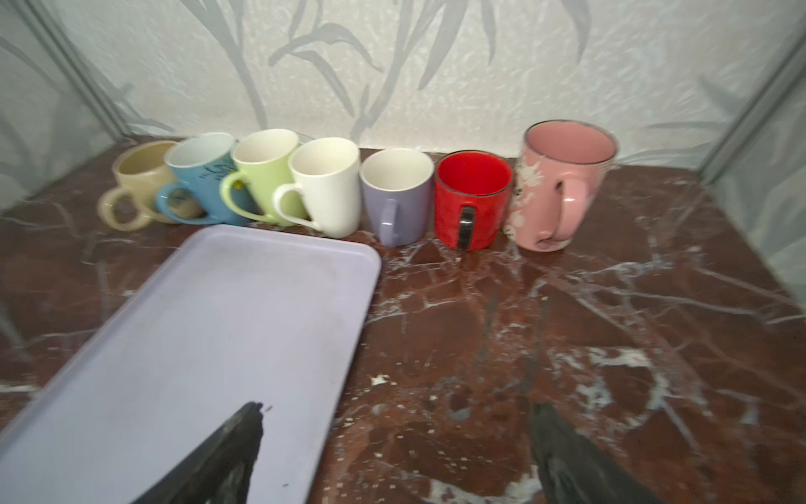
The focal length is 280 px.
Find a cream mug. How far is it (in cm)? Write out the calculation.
Location: (130, 165)
Edges: (136, 146), (137, 229)
Apparent size = √((137 − 136)² + (229 − 146)²) = 83 px
Physical size ≈ 11.5 cm
Depth = focal length × physical size ÷ apparent size = 280 × 11.5 ÷ 83 = 38.8 cm
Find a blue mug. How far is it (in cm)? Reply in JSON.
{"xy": [194, 154], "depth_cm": 38.4}
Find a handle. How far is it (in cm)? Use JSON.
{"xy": [119, 193], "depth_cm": 35.8}
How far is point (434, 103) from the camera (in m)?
0.50
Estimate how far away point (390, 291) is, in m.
0.33
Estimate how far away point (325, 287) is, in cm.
33.2
